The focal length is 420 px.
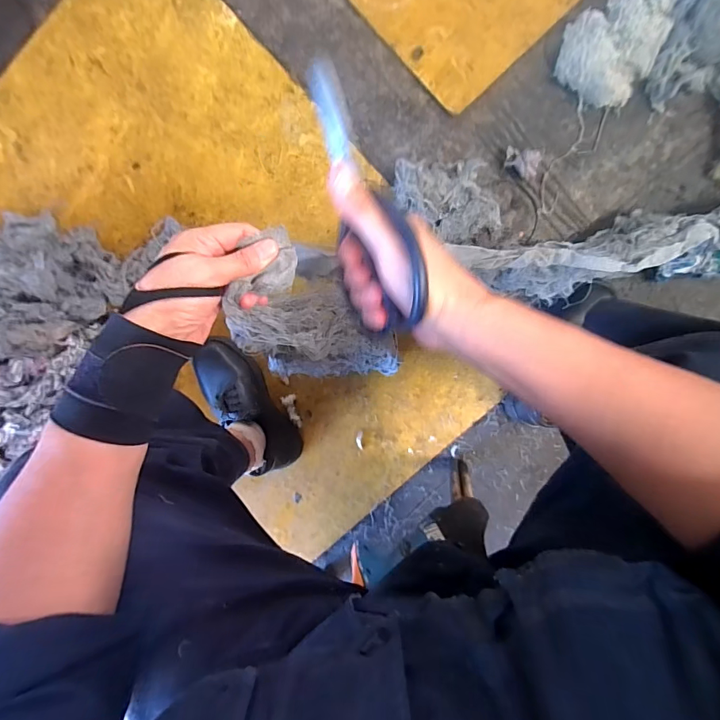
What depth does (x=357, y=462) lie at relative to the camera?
0.785 meters

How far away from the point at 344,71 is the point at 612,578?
0.781m

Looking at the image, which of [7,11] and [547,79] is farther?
[7,11]

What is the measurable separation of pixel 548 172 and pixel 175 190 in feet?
2.103

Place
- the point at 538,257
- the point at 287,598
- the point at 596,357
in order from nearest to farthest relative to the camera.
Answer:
the point at 596,357 < the point at 287,598 < the point at 538,257

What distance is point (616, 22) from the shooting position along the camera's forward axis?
0.613 metres

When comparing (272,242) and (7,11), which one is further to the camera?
(7,11)

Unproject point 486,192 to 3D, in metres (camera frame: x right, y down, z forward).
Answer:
(0.205, -0.272, 0.680)

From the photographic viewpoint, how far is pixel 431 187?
679 mm

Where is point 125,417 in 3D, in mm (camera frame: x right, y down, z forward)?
(-157, 39, 291)

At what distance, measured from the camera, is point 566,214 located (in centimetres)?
69.1

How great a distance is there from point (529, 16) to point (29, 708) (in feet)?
3.138

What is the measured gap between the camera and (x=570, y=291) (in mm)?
668

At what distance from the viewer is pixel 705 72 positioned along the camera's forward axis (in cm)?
63.1

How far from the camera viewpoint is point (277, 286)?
33.4 centimetres

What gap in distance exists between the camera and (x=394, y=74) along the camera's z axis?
694 mm

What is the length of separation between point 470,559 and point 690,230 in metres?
0.561

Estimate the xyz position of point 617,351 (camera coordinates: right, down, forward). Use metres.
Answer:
(0.150, -0.005, 0.241)

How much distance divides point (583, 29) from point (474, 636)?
81.4 cm

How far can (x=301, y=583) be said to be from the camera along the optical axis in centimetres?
41.8

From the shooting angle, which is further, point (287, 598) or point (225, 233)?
point (287, 598)

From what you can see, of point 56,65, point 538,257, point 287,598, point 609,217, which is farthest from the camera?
point 56,65

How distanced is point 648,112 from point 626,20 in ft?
0.440
